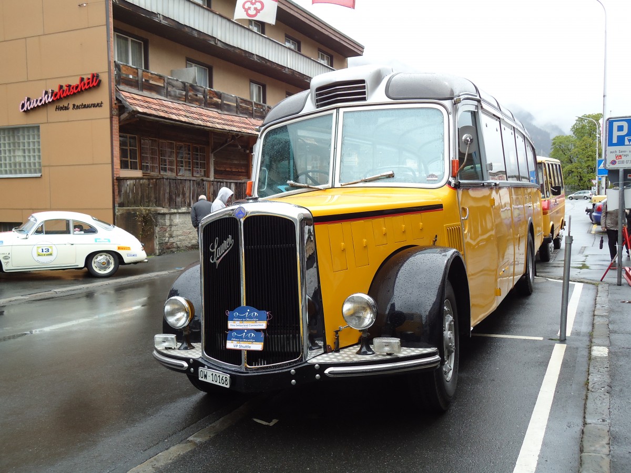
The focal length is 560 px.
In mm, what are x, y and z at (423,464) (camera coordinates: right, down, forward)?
(663, 1402, 3449)

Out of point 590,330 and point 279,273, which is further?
point 590,330

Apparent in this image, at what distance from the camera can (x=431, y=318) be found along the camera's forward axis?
3.71 m

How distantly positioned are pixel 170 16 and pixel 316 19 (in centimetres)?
1120

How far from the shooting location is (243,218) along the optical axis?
369 cm

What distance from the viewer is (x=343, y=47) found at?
104 feet

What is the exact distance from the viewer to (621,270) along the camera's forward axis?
1027 cm

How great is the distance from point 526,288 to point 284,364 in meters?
6.43

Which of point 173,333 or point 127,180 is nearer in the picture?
point 173,333

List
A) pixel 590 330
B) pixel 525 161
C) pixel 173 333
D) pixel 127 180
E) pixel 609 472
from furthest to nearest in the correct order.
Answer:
1. pixel 127 180
2. pixel 525 161
3. pixel 590 330
4. pixel 173 333
5. pixel 609 472

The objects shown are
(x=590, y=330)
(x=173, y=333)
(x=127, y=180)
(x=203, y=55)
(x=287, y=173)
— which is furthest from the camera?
(x=203, y=55)

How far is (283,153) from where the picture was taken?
5.40m

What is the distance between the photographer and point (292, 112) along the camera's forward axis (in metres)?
5.37

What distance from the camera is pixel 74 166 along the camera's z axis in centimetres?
1745

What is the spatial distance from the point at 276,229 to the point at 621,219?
8157 mm

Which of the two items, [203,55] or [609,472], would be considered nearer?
[609,472]

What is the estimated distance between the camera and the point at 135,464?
358 cm

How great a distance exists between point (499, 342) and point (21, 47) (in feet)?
58.8

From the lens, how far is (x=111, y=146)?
16812 mm

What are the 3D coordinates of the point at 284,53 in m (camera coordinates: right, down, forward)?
(-1.39, -8.14, 24.95)

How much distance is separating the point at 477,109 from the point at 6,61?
17.7m

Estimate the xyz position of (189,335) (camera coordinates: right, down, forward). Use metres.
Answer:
(-0.93, 0.73, 4.14)

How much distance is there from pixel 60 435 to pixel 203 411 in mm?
1039
